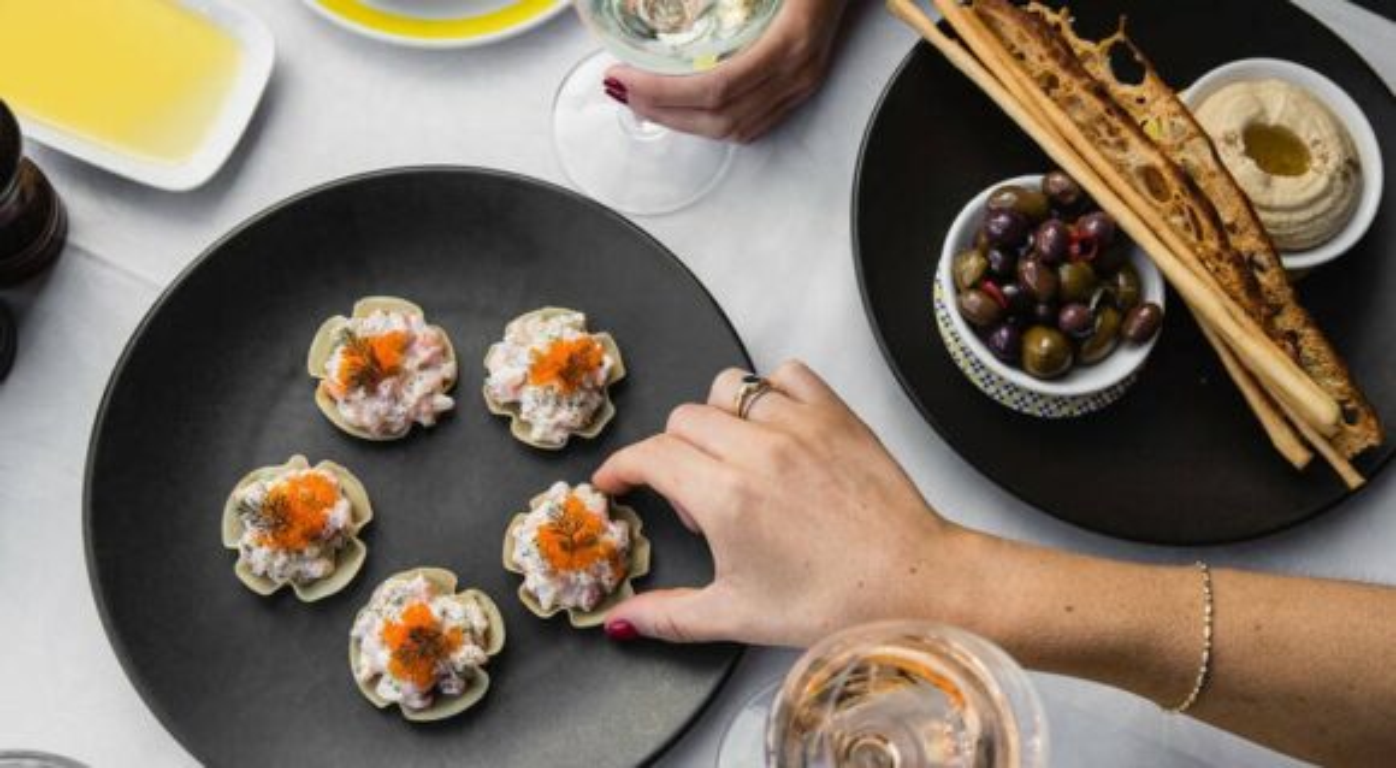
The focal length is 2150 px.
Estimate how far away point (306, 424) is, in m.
0.93
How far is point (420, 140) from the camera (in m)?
0.97
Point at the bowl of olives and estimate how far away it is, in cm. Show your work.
Pixel: (1050, 287)
Edges: (966, 205), (1132, 374)
Apparent size = √((1132 − 966)² + (374 − 205)²) = 237 px
Real size ≈ 9.8 cm
Distance from the camera = focal length × real size ÷ apparent size = 2150 × 9.8 ÷ 237 = 88.9 cm
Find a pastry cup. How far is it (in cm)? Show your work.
Pixel: (475, 680)
Edges: (403, 716), (472, 591)
Apparent size = √((472 − 403)² + (716 − 591)²) = 143 px
Real size ≈ 5.9 cm
Distance from the camera = focal length × real size ÷ apparent size = 2150 × 5.9 ÷ 143 = 88.7 cm
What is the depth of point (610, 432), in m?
0.93
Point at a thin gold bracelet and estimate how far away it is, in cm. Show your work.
Pixel: (1204, 644)
Edges: (1185, 711), (1209, 569)
Apparent size = √((1209 − 1185)² + (711 − 569)²) = 144 px
Real size ≈ 5.7 cm
Distance from the camera = focal length × real size ÷ apparent size = 2150 × 5.7 ÷ 144 = 85.1 cm
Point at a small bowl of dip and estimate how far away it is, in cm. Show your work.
Pixel: (1293, 155)
Edges: (1231, 63), (1356, 241)
Apparent size = √((1356 − 1231)² + (241 − 63)²) = 218 px
Real size ≈ 9.3 cm
Distance from the camera = focal length × real size ÷ apparent size = 2150 × 9.3 ÷ 218 = 91.7 cm
